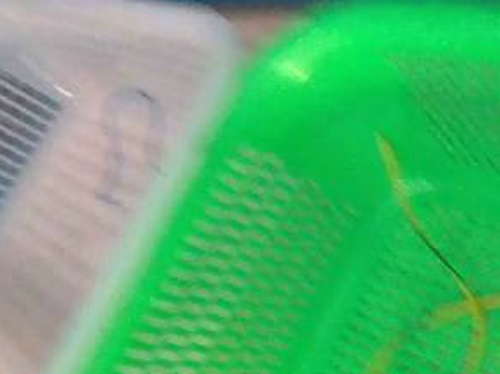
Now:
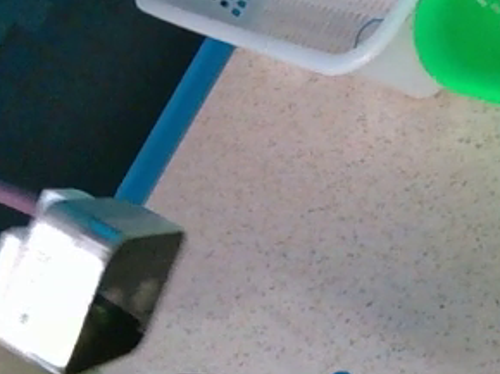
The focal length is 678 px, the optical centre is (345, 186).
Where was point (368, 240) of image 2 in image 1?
out of view
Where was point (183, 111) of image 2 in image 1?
out of view
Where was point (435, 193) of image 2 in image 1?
out of view
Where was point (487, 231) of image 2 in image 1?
out of view
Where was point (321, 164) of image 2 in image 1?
out of view
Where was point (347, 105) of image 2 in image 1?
out of view
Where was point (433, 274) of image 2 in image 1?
out of view
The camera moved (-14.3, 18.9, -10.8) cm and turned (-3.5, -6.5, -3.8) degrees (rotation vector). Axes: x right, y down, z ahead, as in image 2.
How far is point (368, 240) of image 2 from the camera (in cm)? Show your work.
Same point in image 1: out of view, so can't triangulate
Depth ≈ 46.2 cm
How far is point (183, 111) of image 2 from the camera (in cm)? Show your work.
Same point in image 1: out of view, so can't triangulate
Depth ≈ 69.8 cm
